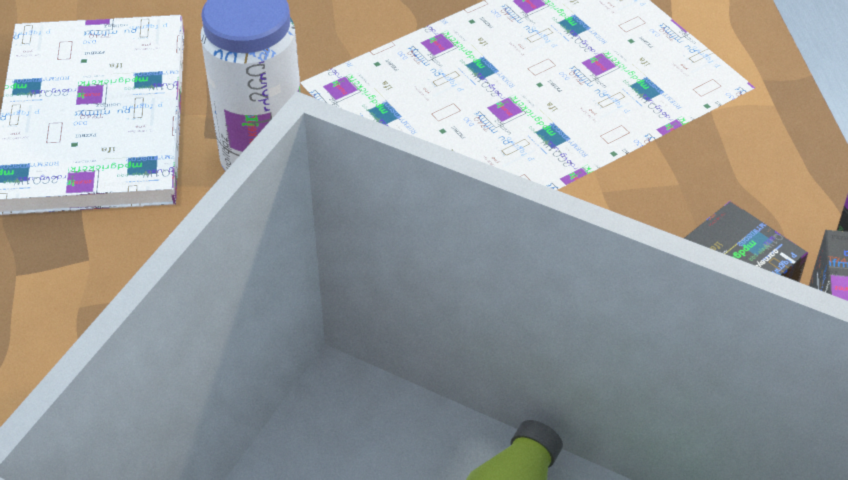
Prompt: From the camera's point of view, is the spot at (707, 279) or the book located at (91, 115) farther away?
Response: the book located at (91, 115)

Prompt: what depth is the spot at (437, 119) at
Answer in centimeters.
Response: approx. 114.9 centimetres

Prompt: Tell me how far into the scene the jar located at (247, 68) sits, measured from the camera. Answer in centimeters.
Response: approx. 101.0 centimetres

